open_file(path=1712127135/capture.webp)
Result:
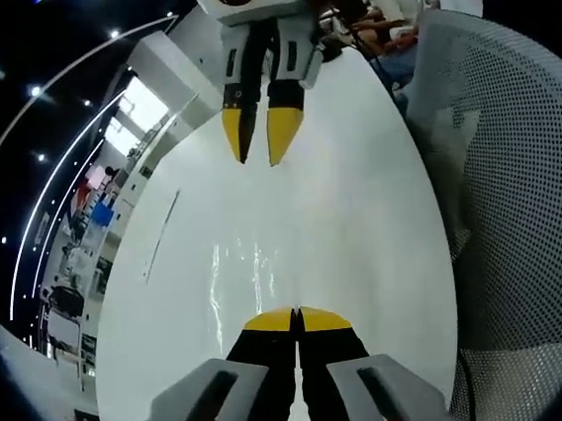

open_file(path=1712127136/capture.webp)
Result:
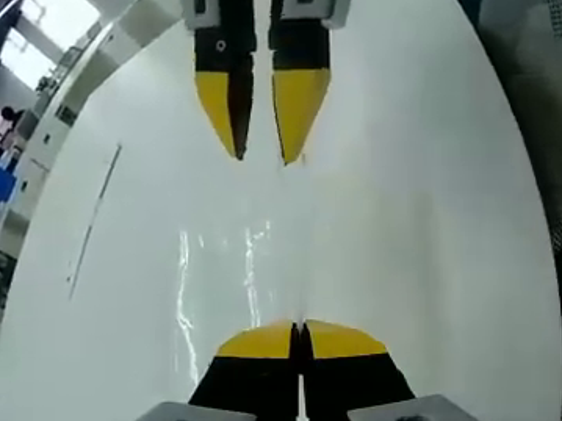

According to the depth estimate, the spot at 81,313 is 39.7 cm from the camera.
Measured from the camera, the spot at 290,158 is 17.1 cm away.
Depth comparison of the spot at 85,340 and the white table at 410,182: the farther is the spot at 85,340.
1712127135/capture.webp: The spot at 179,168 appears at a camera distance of 71.7 cm.
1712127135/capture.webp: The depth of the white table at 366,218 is 20.4 cm.
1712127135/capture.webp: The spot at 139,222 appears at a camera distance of 72.7 cm.
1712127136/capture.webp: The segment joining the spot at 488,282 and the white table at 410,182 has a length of 8.7 cm.
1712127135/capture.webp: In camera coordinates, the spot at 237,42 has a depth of 13.2 cm.
